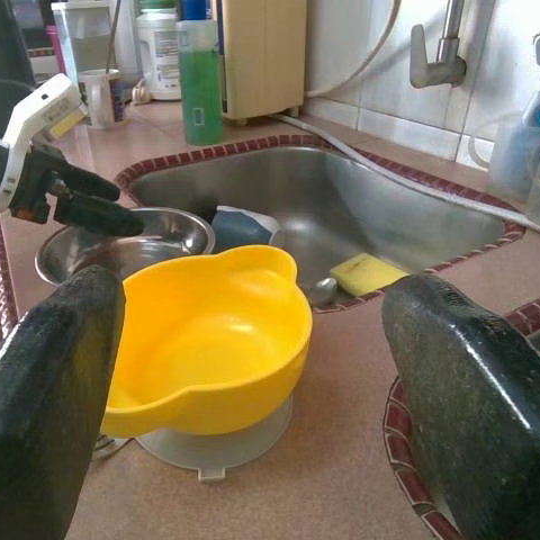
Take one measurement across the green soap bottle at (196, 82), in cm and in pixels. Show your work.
Actual span ≈ 5.5 cm
Edge pixels: (181, 83), (218, 81)
Apparent span = sqrt((218 - 181)^2 + (83 - 81)^2) = 37 px
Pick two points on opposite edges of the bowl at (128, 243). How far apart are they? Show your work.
Actual span ≈ 14.2 cm
Edge pixels: (36, 269), (205, 222)
Apparent span = sqrt((205 - 36)^2 + (269 - 222)^2) = 175 px
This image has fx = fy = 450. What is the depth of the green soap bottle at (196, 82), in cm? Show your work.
Distance from the camera = focal length * actual span / apparent span = 450 * 5.5 / 37 = 66.9 cm
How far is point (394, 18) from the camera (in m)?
0.578
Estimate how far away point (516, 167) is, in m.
0.468
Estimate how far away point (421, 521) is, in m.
0.200
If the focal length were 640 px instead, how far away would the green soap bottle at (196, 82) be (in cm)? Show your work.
Distance from the camera = focal length * actual span / apparent span = 640 * 5.5 / 37 = 95.1 cm
